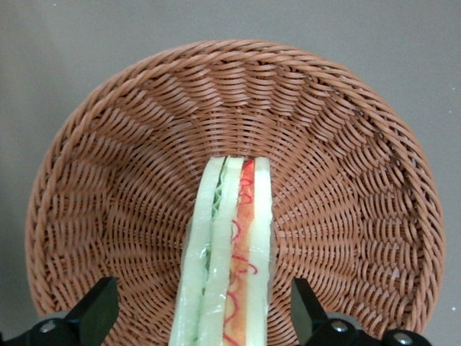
Question: Estimate the straight-line distance from the gripper tips to the sandwich near <227, 266>. In millimetres, please. No need to be exact. Digits only.
Answer: 14

Question: Should the TCP slide left or right to align with the basket near <111, 153>?
Answer: left

Question: Is the gripper going to be short of the basket near <111, 153> even after moving 100mm in the direction it points? (Y/N)
Answer: N

